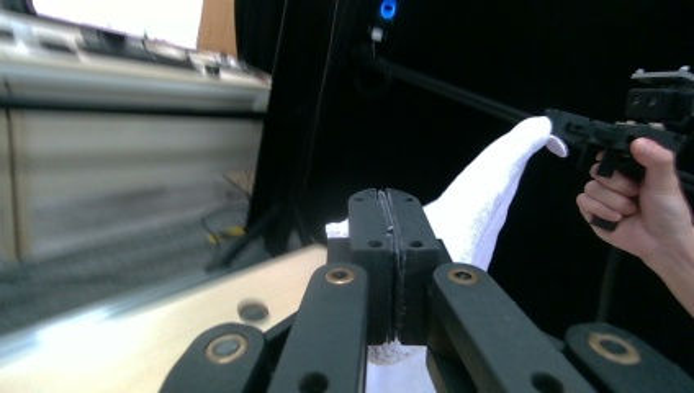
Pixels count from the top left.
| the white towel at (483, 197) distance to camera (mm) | 153 |
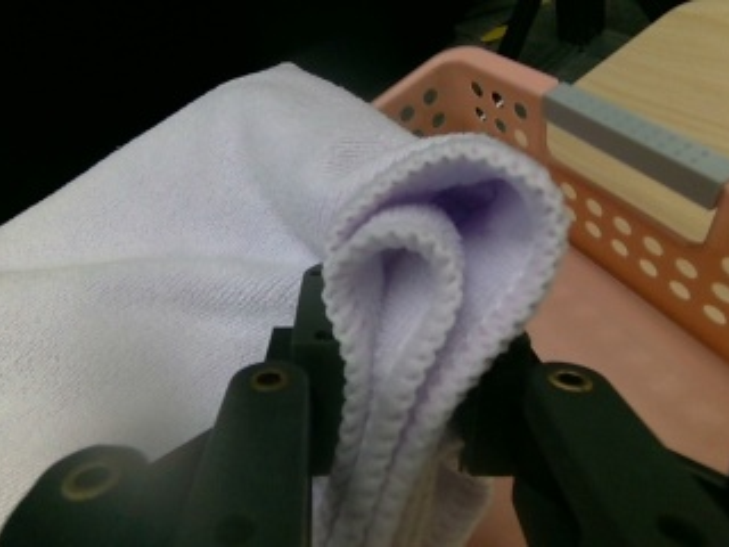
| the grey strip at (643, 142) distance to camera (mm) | 178 |
